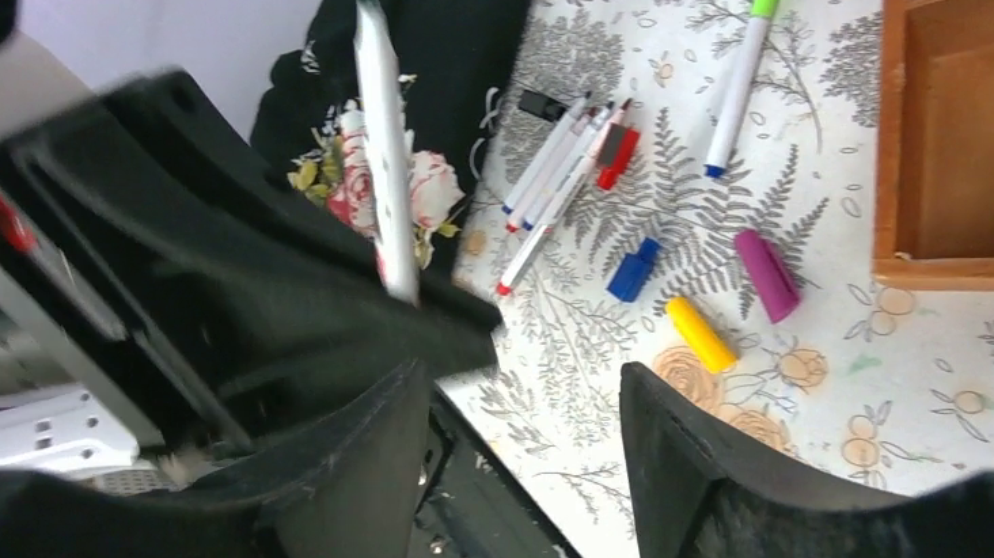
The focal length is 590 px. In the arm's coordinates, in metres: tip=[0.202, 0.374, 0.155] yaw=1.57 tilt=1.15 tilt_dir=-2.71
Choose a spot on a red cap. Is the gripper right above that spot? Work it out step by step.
Red cap: pixel (621, 160)
Spot straight below the gripper: (763, 366)
Gap right in the image ~ -0.067 m
Gap up in the image ~ 0.107 m
Image right, in the arm's axes = (cos(yaw), sin(yaw)) = (cos(1.57), sin(1.57)) = (0.001, 1.000)
Image up, in the arm's axes = (-sin(yaw), cos(yaw)) = (-1.000, 0.001)
Move = gap right * image right + gap up * image up = -0.067 * (0.001, 1.000) + 0.107 * (-1.000, 0.001) = (-0.107, -0.067) m
New position = tip + move = (0.202, 0.374) + (-0.107, -0.067) = (0.095, 0.307) m
Length of the move = sqrt((-0.107)**2 + (-0.067)**2) = 0.126 m
Lined up (within 0.02 m)? 0.126 >= 0.02, so no
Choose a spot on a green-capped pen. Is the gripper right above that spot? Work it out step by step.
Green-capped pen: pixel (740, 73)
Spot straight below the gripper: (763, 366)
Gap right in the image ~ -0.002 m
Gap up in the image ~ 0.132 m
Image right, in the arm's axes = (cos(yaw), sin(yaw)) = (cos(1.57), sin(1.57)) = (0.001, 1.000)
Image up, in the arm's axes = (-sin(yaw), cos(yaw)) = (-1.000, 0.001)
Move = gap right * image right + gap up * image up = -0.002 * (0.001, 1.000) + 0.132 * (-1.000, 0.001) = (-0.132, -0.002) m
New position = tip + move = (0.202, 0.374) + (-0.132, -0.002) = (0.070, 0.372) m
Length of the move = sqrt((-0.132)**2 + (-0.002)**2) = 0.132 m
Lined up (within 0.02 m)? 0.132 >= 0.02, so no
